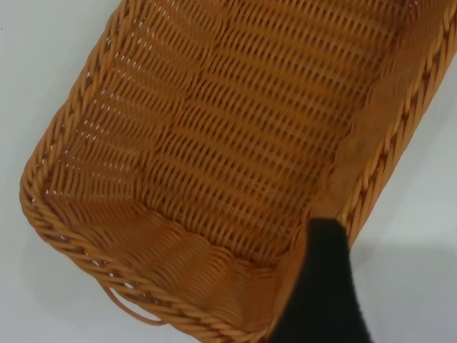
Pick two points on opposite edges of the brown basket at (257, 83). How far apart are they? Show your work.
True span ≈ 20.6 cm
Opposite edges: (119, 6), (396, 162)
Apparent span = √((396 - 119)² + (162 - 6)²) = 318 px
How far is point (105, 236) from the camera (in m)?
0.336
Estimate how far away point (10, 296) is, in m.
0.425
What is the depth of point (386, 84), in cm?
36.3
